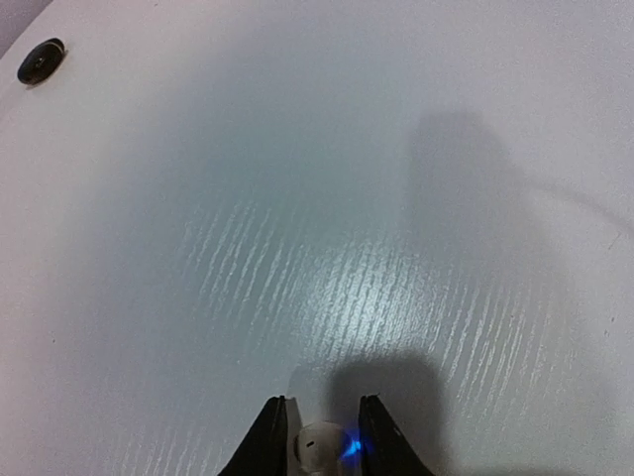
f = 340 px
Q: For the point at (581, 163) and the point at (511, 418), which is farther from the camera? Reply in plain English.
A: For the point at (581, 163) versus the point at (511, 418), the deeper object is the point at (581, 163).
Q: Which is nearer to us in this shot, the point at (80, 252) or the point at (410, 240)? Reply in plain English.
A: Between the point at (80, 252) and the point at (410, 240), the lens is nearest to the point at (410, 240).
Q: What's the camera depth reading for the point at (323, 117)? Reply in plain English.
A: The range from the camera to the point at (323, 117) is 13.8 centimeters.
Q: Work out how far the point at (542, 90) is from the camera's viewpoint. Reply in plain English.
A: The point at (542, 90) sits 12.8 centimeters from the camera.
Q: Could you tell me how far apart the point at (475, 19) and the point at (581, 163) really are? Reply in plain English.
A: The estimated distance from the point at (581, 163) to the point at (475, 19) is 10.3 centimeters.
Q: Report the depth value at the point at (475, 19). Reply in plain English.
A: The distance between the lens and the point at (475, 19) is 15.1 centimeters.
